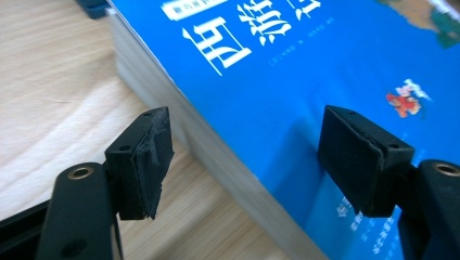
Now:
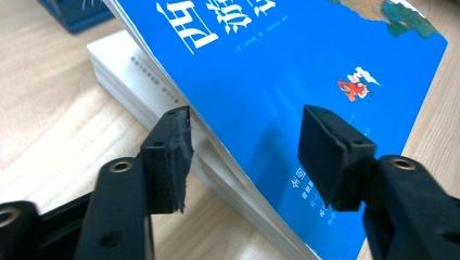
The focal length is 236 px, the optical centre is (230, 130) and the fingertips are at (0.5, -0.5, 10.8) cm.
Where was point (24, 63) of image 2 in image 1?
[36, 44]
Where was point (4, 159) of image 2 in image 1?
[5, 153]
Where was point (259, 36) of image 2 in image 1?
[299, 44]
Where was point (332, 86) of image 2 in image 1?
[379, 99]
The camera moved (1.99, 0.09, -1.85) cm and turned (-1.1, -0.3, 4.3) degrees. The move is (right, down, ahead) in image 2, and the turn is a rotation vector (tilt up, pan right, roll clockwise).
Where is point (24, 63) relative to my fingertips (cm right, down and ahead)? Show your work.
Same point in image 1: (36, 44)
Lens distortion: small
Corrected for the turn = (36, 44) rotated by (1.1, 0.3, -4.3) degrees = (31, 54)
Disparity in y = 54 − 63 = -9 px, too small to triangulate
Depth by eye ≈ 14.5 cm
Right of the camera ≈ -12.8 cm
Down from the camera ≈ -4.2 cm
Offset = (right, down, depth) − fingertips = (-12.8, -4.2, 14.5) − (0.5, -0.5, 10.8) = (-13.3, -3.7, 3.7) cm
Is that point where the fingertips would close? no
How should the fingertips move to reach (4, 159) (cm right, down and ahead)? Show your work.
Same point in image 1: (5, 153)
Lens distortion: small
Corrected for the turn = (5, 153) rotated by (1.1, 0.3, -4.3) degrees = (10, 165)
Disparity in x = 10 − 4 = 6 px, too small to triangulate
Depth by eye ≈ 12.2 cm
Right of the camera = (x − centre x) × depth ÷ focal length = (4 − 230) × 12.2 ÷ 236 = -11.7 cm
Down from the camera = (y − centre y) × depth ÷ focal length = (159 − 130) × 12.2 ÷ 236 = 1.5 cm
Offset = (right, down, depth) − fingertips = (-11.7, 1.5, 12.2) − (0.5, -0.5, 10.8) = (-12.2, 2.0, 1.4) cm
Is that point where the fingertips would close? no
